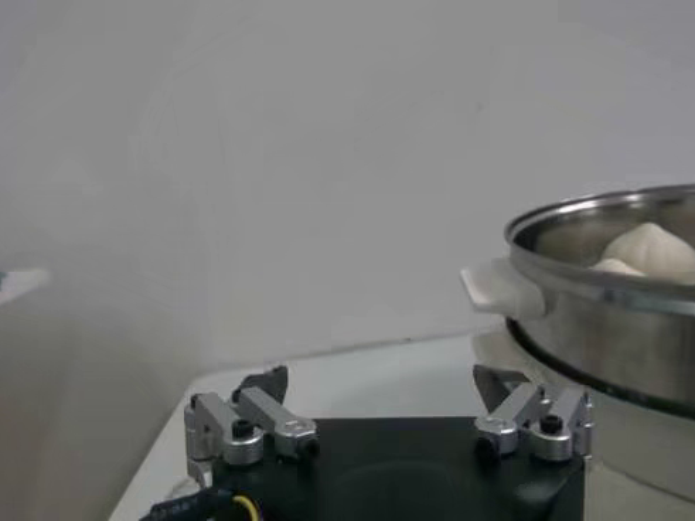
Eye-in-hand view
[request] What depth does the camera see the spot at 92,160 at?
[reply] Roughly 63cm.
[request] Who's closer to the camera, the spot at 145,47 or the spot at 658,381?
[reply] Going with the spot at 658,381.
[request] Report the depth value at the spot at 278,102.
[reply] The camera is 62cm from the spot at 278,102.
